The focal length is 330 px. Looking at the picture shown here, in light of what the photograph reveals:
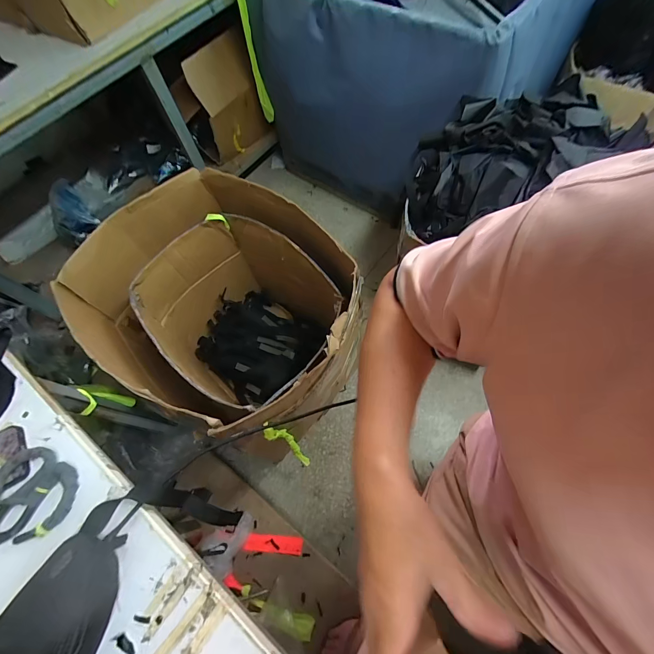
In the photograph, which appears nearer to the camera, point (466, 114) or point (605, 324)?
point (605, 324)

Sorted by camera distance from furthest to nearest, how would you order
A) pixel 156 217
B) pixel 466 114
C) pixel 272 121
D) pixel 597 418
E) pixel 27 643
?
pixel 272 121 → pixel 156 217 → pixel 466 114 → pixel 27 643 → pixel 597 418

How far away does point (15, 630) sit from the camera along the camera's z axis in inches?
12.66

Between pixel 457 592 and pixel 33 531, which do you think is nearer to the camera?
pixel 457 592

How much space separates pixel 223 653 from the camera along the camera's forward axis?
338mm

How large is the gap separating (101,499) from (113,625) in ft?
0.435

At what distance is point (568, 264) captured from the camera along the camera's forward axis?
0.178 meters

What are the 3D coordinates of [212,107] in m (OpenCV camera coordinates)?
(-0.419, -0.802, 1.198)

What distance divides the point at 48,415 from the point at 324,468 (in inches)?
31.91

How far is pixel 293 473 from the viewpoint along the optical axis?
1.086 meters

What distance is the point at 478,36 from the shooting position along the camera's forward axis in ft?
2.784

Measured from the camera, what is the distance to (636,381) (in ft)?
0.570

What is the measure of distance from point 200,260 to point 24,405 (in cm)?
60.5

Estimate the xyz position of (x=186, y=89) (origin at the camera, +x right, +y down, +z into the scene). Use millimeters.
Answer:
(-486, -821, 1133)

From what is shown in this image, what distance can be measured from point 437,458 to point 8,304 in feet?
4.464

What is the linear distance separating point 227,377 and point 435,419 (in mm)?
746

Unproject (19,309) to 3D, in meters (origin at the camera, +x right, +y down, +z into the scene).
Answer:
(-0.872, -0.050, 0.929)

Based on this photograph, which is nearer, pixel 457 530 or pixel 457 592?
pixel 457 592

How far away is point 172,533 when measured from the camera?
0.400m

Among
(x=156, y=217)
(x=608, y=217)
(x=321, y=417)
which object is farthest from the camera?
(x=321, y=417)

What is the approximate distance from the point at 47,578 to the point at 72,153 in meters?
1.706

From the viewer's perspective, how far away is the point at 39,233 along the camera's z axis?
1336 millimetres

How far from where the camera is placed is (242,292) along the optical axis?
1.192 metres
